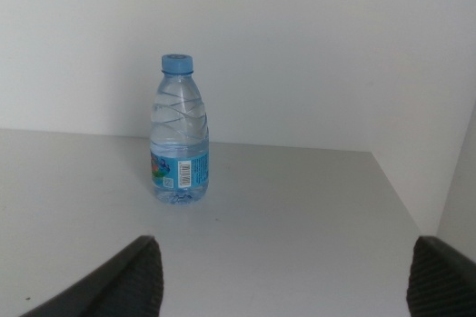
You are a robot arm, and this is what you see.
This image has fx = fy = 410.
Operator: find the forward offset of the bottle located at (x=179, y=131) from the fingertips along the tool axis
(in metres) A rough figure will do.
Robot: 0.34 m
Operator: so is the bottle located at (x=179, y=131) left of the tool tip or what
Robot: yes
